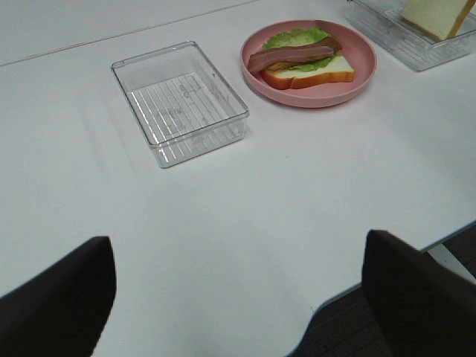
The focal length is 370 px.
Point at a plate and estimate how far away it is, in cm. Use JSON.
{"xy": [328, 94], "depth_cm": 54.9}
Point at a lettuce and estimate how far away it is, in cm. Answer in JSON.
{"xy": [298, 37], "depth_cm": 60.7}
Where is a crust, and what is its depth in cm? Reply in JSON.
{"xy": [280, 83], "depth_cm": 55.3}
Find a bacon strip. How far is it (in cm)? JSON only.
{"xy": [298, 55], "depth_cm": 56.3}
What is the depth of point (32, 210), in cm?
42.8
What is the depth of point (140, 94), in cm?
56.5
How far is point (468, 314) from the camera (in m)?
0.072
